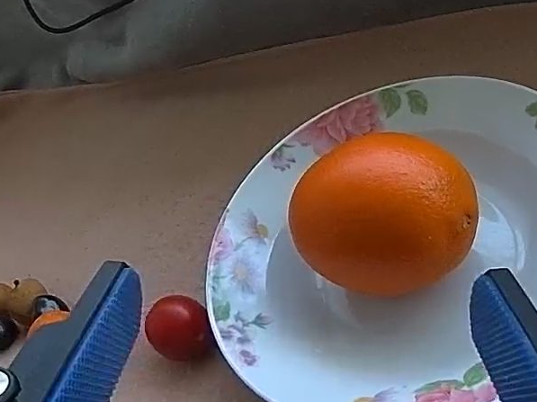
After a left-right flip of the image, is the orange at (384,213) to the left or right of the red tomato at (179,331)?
Left.
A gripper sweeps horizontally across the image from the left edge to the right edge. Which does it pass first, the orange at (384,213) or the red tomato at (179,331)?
The red tomato.
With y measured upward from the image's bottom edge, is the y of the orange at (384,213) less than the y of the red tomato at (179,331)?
No.
